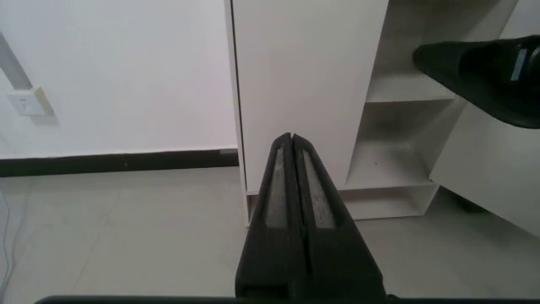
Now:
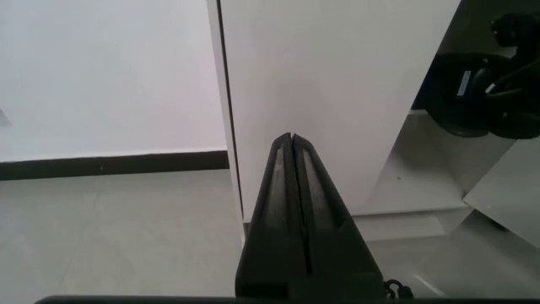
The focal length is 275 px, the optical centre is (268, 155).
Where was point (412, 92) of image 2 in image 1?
[365, 78]
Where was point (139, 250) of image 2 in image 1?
[159, 227]
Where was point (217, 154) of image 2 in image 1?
[225, 152]
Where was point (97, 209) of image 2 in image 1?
[122, 197]
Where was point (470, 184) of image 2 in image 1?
[431, 164]
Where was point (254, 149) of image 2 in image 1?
[256, 122]
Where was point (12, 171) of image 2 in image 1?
[52, 167]
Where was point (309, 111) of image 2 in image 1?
[294, 92]
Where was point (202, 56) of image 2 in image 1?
[215, 67]
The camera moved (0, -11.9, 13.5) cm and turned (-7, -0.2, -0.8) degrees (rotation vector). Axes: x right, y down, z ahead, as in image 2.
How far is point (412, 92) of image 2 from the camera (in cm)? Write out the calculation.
Match in image 1: (365, 78)
Lens distortion: small
Corrected for the turn = (365, 78) rotated by (7, 0.2, 0.8) degrees = (372, 42)
Disparity in y = 42 - 92 = -50 px
Pixels from centre = 42 - 155 = -113 px
Depth = (focal length × move down - pixels from centre × move ahead) / disparity = (275 × (-11.9) - (-113) × 13.5) / (-50) = (-3272.5 - (-1525.5)) / (-50) = -1747 / (-50) = 34.9 cm
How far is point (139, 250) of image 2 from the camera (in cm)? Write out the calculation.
Match in image 1: (159, 227)
Lens distortion: small
Corrected for the turn = (159, 227) rotated by (7, 0.2, 0.8) degrees = (162, 191)
Disparity in y = 191 - 250 = -59 px
Pixels from centre = 191 - 155 = 36 px
Depth = (focal length × move down - pixels from centre × move ahead) / disparity = (275 × (-11.9) - 36 × 13.5) / (-59) = (-3272.5 - 486) / (-59) = -3758.5 / (-59) = 63.7 cm
